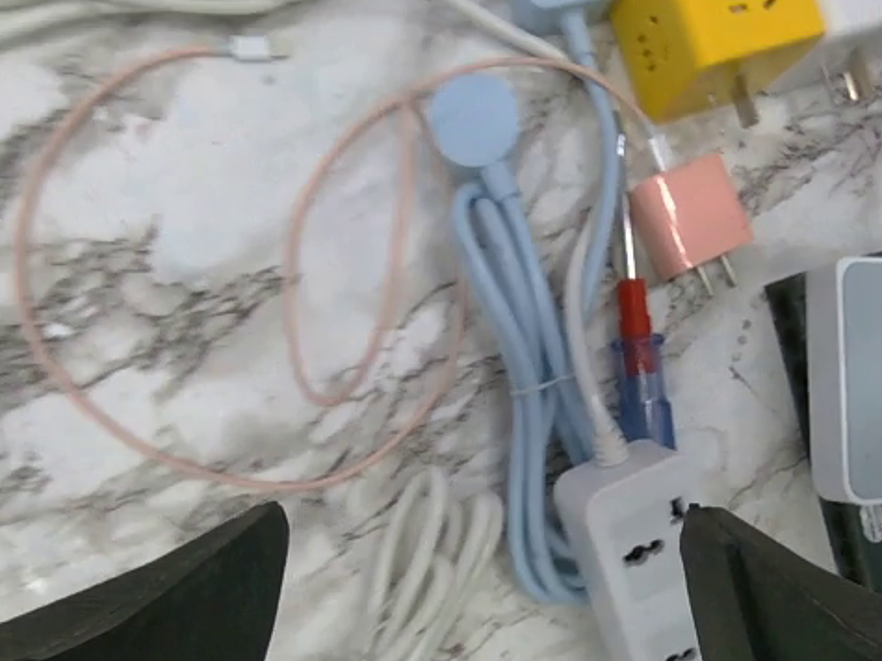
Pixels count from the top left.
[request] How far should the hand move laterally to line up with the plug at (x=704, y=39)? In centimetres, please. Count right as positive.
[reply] +8
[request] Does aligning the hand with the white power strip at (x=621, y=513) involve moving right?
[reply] yes
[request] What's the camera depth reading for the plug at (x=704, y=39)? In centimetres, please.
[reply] 27
